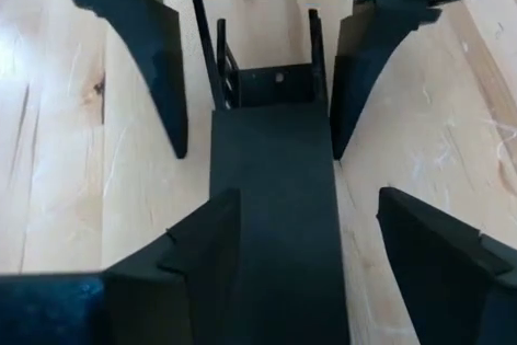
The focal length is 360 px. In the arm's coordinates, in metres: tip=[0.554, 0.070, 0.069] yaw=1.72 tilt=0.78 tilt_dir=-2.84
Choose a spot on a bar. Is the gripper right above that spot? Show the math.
Bar: pixel (276, 223)
Spot straight below the gripper: (321, 223)
Gap right in the image ~ -0.016 m
Gap up in the image ~ 0.000 m
Image right, in the arm's axes = (cos(yaw), sin(yaw)) = (cos(1.72), sin(1.72)) = (-0.149, 0.989)
Image up, in the arm's axes = (-sin(yaw), cos(yaw)) = (-0.989, -0.149)
Move = gap right * image right + gap up * image up = -0.016 * (-0.149, 0.989) + 0.000 * (-0.989, -0.149) = (0.002, -0.016) m
Goal = tip + move = (0.554, 0.070) + (0.002, -0.016) = (0.556, 0.054) m
Length of the move = sqrt(0.002**2 + (-0.016)**2) = 0.016 m
Lined up (within 0.02 m)? 0.016 < 0.02, so yes
